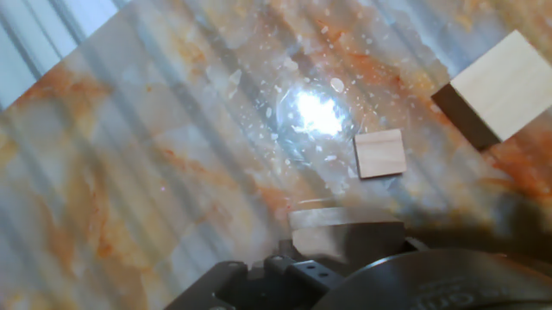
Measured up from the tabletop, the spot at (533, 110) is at 47 mm.
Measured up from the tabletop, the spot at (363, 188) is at 0 mm.
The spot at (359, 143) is 30 mm above the tabletop.
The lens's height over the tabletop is 292 mm.
